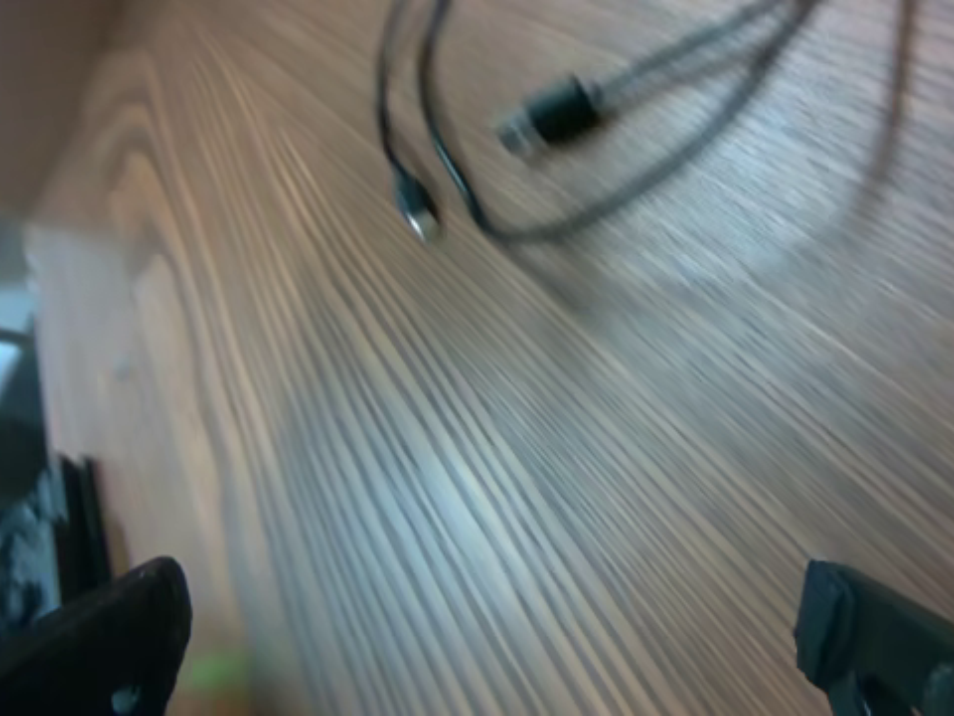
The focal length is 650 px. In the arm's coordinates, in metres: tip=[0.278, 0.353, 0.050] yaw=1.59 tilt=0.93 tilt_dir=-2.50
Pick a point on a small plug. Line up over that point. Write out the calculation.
Small plug: pixel (416, 201)
Going straight down, the gripper lands at: (678, 577)
Gap right in the picture ≈ -0.086 m
Gap up in the picture ≈ 0.121 m
Picture right, in the arm's axes = (cos(yaw), sin(yaw)) = (cos(1.59), sin(1.59)) = (-0.019, 1.000)
Picture up, in the arm's axes = (-sin(yaw), cos(yaw)) = (-1.000, -0.019)
Move = gap right × picture right + gap up × picture up = -0.086 × (-0.019, 1.000) + 0.121 × (-1.000, -0.019) = (-0.119, -0.088) m
Goal = tip + move = (0.278, 0.353) + (-0.119, -0.088) = (0.159, 0.265) m
Distance to move = √((-0.119)² + (-0.088)²) = 0.148 m
Already lined up (within 0.02 m)? 0.148 ≥ 0.02, so no
